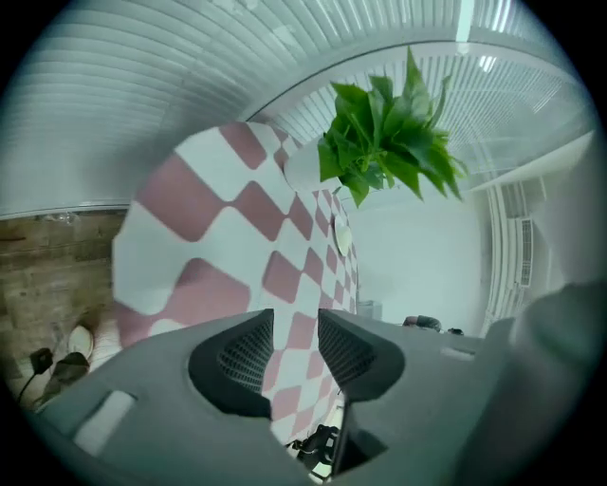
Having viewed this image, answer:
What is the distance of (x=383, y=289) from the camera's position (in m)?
2.207

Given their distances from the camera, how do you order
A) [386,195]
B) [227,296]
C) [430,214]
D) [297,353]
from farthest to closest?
1. [430,214]
2. [386,195]
3. [297,353]
4. [227,296]

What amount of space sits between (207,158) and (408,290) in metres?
2.823

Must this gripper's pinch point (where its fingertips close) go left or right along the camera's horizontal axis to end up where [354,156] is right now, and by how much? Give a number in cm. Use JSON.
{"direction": "right", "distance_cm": 6.0}

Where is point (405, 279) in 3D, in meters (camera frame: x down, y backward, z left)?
(0.620, -2.006, -1.713)

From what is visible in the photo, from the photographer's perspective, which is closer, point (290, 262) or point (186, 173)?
point (186, 173)

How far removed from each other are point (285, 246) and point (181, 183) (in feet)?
0.553

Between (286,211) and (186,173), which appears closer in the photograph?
(186,173)

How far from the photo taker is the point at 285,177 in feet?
0.875

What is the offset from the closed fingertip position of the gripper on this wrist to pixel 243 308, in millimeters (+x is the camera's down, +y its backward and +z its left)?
(26, -44, 76)

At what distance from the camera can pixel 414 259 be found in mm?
1890

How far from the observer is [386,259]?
2112mm

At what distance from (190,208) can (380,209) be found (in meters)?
2.332

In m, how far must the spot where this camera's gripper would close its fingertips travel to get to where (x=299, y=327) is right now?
0.159

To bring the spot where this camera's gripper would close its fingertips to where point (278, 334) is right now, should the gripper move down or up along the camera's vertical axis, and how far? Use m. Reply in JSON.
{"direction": "down", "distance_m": 0.086}

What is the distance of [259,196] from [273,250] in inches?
3.27

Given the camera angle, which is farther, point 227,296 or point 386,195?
point 386,195

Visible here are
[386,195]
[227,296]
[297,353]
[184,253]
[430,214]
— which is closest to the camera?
[184,253]

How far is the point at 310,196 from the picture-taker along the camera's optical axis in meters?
0.346

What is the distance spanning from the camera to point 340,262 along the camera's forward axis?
455mm

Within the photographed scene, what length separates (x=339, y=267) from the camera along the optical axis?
44.3cm

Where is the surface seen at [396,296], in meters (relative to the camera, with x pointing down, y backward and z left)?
(0.945, -2.107, -1.650)

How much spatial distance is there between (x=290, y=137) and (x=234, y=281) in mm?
358

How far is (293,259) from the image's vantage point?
0.824 ft

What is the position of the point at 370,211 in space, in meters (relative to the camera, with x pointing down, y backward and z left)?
(-0.475, -2.065, -1.074)

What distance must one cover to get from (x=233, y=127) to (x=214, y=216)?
149 mm

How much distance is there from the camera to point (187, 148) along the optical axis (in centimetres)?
11.7
